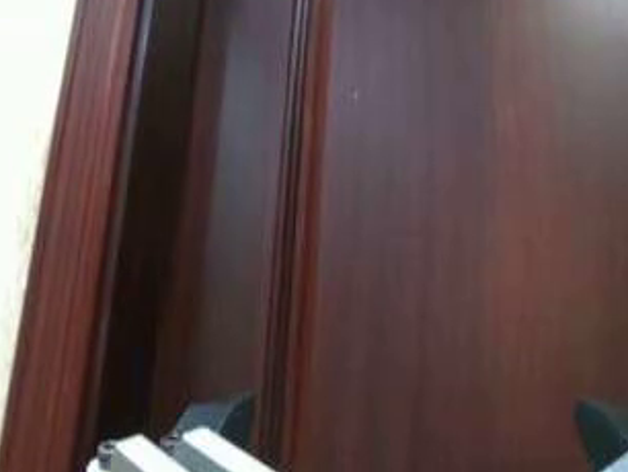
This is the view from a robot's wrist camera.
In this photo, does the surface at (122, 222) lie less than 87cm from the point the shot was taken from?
Yes.
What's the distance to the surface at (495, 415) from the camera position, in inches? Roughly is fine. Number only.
24
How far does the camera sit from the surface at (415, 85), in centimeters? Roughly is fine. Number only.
71
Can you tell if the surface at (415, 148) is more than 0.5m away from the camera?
Yes.
